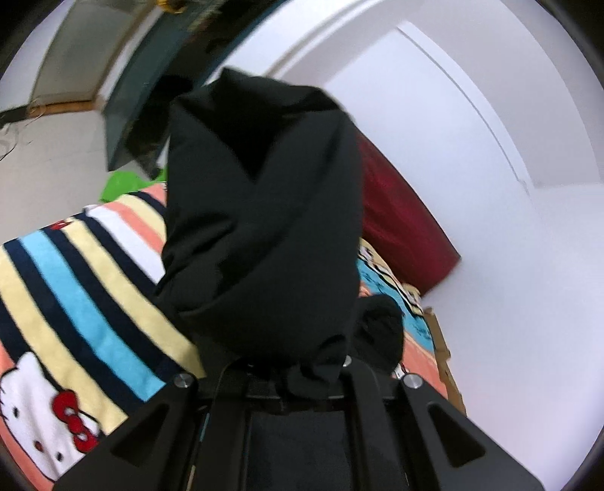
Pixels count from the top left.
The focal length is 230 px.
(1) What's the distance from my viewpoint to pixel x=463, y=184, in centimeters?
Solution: about 147.0 centimeters
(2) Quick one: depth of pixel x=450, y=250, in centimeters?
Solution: about 161.4 centimeters
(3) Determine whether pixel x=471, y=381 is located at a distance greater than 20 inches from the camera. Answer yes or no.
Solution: yes
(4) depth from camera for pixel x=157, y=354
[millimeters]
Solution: about 265 millimeters
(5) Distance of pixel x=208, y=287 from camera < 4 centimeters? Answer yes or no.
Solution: no
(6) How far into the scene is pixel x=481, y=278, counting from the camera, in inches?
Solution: about 52.7 inches
